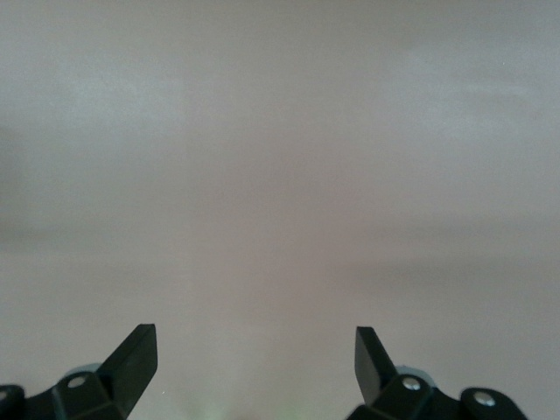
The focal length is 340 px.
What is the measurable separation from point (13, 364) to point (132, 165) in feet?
1.462

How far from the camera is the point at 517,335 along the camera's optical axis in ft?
1.989

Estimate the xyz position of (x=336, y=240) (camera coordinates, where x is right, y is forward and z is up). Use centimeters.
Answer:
(9.2, 57.9, -4.9)

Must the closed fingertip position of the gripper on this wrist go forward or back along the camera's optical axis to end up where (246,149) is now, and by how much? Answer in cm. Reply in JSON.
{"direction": "forward", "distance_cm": 38.9}

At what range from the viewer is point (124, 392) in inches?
4.76

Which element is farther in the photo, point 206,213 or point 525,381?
point 525,381

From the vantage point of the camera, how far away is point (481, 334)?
1.991 ft

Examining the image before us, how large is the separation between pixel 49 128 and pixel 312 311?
53.9 cm

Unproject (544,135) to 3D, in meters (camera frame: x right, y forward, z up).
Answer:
(0.427, 0.545, 0.124)

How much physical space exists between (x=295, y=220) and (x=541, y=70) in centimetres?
45.5

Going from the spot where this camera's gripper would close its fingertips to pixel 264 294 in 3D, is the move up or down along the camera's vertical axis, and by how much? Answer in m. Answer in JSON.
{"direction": "down", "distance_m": 0.087}

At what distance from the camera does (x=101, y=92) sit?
0.538 meters

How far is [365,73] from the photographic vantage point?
0.531 meters

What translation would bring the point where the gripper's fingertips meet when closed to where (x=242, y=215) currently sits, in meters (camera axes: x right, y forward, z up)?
(-0.056, 0.409, 0.052)

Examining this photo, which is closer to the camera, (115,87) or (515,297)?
(115,87)

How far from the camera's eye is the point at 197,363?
623mm

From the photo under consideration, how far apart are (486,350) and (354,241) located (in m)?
0.322

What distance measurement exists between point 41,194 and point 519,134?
2.624ft

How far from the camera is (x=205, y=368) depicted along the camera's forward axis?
0.625 meters

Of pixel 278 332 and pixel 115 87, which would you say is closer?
pixel 115 87

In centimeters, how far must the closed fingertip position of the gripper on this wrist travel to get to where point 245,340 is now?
48.7

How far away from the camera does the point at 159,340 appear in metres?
0.615

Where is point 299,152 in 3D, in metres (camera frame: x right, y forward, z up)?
(0.028, 0.554, 0.096)

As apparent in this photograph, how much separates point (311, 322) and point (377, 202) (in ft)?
0.797

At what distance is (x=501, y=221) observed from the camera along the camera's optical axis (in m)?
0.571
